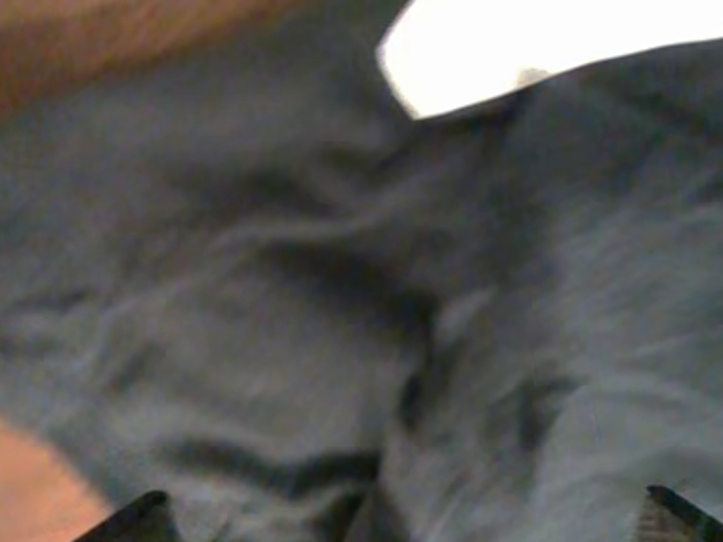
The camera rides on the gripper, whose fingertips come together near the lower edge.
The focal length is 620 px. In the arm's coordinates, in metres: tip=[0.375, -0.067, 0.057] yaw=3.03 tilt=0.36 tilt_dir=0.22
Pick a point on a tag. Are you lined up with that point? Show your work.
Tag: at (565, 14)
Going straight down, the gripper lands at: (479, 355)
Error right in the picture ~ 0.009 m
Error up in the picture ~ 0.066 m
Picture right, in the arm's axes = (cos(yaw), sin(yaw)) = (cos(3.03), sin(3.03)) = (-0.994, 0.111)
Picture up, in the arm's axes = (-sin(yaw), cos(yaw)) = (-0.111, -0.994)
Move = error right * picture right + error up * picture up = 0.009 * (-0.994, 0.111) + 0.066 * (-0.111, -0.994) = (-0.016, -0.065) m
New position = tip + move = (0.375, -0.067) + (-0.016, -0.065) = (0.359, -0.132) m
Length of the move = sqrt((-0.016)**2 + (-0.065)**2) = 0.067 m
Lined up (within 0.02 m)? 0.067 >= 0.02, so no
